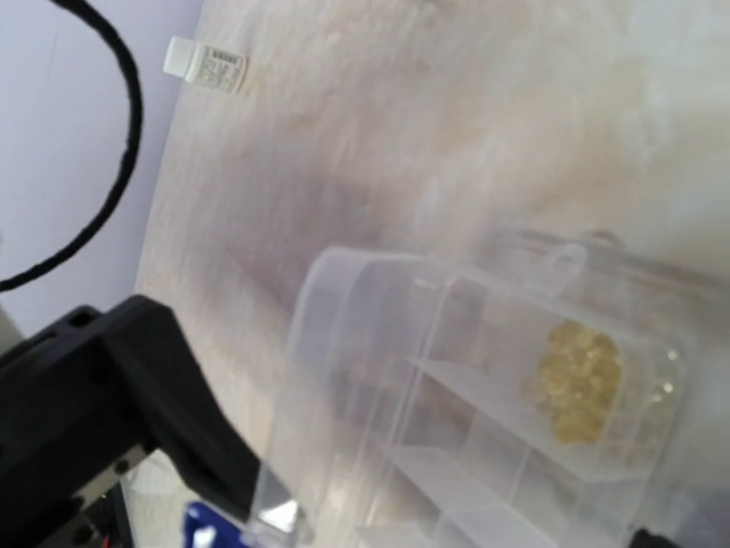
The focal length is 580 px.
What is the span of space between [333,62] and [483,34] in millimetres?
120

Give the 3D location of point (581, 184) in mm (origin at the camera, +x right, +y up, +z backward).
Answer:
(52, 21, -130)

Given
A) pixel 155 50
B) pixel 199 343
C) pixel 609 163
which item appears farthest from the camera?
pixel 155 50

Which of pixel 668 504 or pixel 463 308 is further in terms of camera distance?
pixel 463 308

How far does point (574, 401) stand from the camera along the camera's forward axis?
12.0cm

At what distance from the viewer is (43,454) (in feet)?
0.507

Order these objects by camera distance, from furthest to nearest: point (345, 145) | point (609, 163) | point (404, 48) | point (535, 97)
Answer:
point (345, 145), point (404, 48), point (535, 97), point (609, 163)

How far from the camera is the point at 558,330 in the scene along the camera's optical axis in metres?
0.128

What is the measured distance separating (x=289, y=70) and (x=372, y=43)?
0.108m

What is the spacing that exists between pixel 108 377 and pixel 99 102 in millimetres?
691

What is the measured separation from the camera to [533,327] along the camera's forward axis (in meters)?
0.136

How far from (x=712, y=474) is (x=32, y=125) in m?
0.823

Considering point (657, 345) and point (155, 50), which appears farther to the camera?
point (155, 50)

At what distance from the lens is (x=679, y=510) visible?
0.094m

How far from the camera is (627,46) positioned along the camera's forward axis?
0.405 ft

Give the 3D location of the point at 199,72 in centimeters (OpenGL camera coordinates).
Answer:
(-12.0, 15.1, -41.5)

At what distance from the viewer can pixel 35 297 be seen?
2.417 ft

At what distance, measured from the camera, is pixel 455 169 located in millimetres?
175

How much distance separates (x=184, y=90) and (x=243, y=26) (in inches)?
9.93

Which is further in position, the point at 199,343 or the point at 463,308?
the point at 199,343

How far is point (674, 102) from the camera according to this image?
111 millimetres

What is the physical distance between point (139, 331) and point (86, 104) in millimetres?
695

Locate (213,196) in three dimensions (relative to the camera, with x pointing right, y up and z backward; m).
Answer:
(-0.112, 0.060, -0.438)
